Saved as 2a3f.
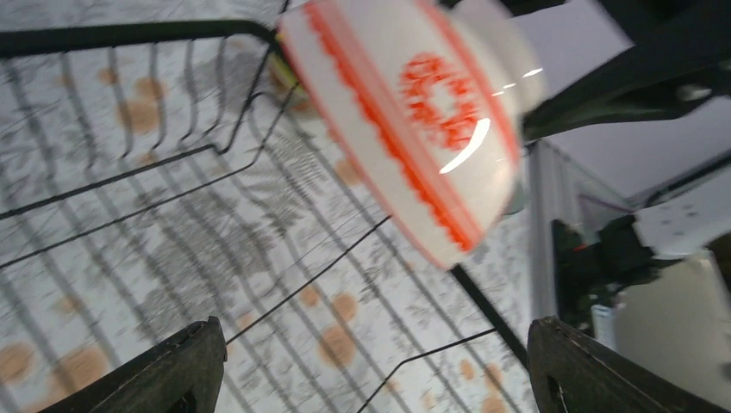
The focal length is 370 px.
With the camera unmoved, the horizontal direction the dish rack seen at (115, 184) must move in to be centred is right.
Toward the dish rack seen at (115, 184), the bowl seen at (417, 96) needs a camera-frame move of 24.1 cm to the left, 0.9 cm down and 23.7 cm forward.
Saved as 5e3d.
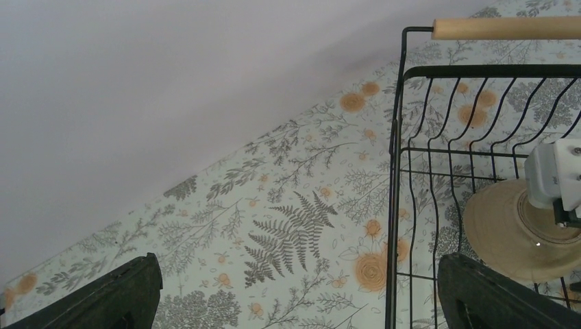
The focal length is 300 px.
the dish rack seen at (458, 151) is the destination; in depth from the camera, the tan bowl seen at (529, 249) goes farther
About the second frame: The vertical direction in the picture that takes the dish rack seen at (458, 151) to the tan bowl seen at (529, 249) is down.
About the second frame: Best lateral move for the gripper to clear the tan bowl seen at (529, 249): left.
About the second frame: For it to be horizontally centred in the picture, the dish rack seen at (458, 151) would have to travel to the left.
